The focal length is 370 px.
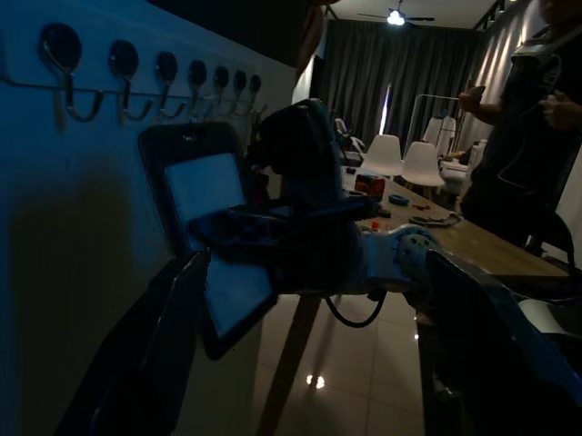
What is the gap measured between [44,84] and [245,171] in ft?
0.343

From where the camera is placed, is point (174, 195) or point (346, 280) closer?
point (174, 195)

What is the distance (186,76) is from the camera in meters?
0.278

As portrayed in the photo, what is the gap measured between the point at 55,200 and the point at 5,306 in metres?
0.059

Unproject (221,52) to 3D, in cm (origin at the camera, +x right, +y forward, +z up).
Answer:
(-6.5, 32.4, 15.0)

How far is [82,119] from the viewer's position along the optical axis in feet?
0.650

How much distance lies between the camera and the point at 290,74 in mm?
522

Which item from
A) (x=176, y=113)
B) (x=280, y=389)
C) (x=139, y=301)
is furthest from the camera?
(x=280, y=389)

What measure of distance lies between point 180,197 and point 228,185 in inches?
1.19

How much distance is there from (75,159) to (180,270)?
0.507ft

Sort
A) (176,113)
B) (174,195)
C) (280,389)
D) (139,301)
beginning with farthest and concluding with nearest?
(280,389) → (176,113) → (174,195) → (139,301)

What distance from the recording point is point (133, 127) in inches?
9.28

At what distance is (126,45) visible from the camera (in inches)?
8.36

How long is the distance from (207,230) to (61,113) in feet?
0.331

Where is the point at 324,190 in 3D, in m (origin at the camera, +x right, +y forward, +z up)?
(0.020, 0.241, 0.019)

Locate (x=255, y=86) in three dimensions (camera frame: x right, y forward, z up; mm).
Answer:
(-42, 406, 149)

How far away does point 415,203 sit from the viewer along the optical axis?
1.149 meters

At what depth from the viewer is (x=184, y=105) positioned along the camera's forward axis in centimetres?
28.5

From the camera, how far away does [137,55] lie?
221 mm

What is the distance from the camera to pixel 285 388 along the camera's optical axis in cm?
77.0

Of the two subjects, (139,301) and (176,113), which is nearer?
(139,301)

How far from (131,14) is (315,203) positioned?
160 millimetres
